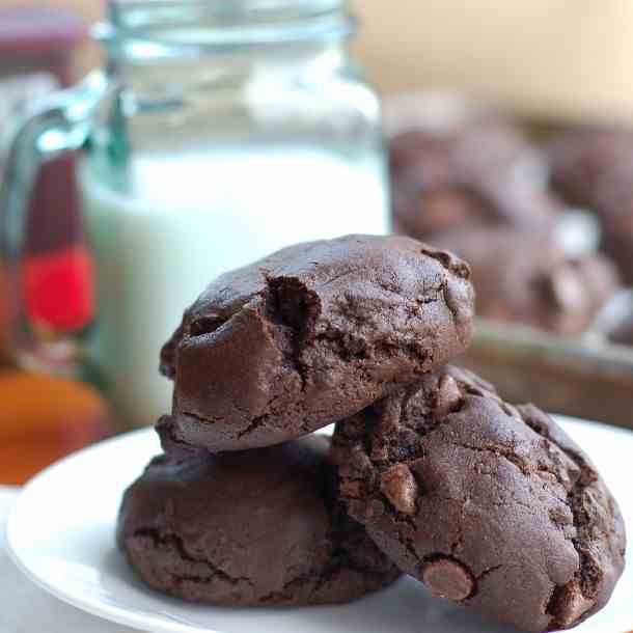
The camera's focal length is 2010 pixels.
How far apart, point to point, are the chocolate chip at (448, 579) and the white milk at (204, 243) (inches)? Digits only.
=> 7.5
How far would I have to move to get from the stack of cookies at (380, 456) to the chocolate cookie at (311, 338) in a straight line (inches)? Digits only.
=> 1.1
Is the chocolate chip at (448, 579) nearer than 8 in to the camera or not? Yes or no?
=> No
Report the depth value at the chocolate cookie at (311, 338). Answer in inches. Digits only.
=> 14.9
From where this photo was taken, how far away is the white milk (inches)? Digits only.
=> 21.5
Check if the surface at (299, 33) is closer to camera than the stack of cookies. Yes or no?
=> No
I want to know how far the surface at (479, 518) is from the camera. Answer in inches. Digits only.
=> 14.8
